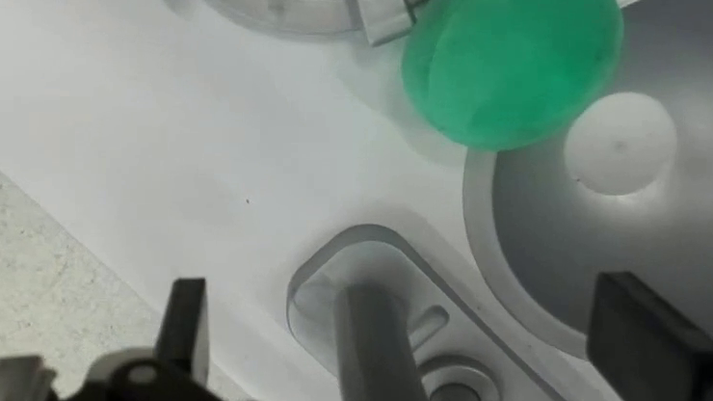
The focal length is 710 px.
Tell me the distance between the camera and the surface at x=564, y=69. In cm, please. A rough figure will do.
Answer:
22
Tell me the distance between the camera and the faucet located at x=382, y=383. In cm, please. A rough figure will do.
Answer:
24
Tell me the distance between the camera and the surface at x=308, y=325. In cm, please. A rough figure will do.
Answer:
29
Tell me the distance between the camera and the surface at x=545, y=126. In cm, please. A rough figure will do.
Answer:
23
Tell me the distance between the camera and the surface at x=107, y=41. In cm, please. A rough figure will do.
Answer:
28
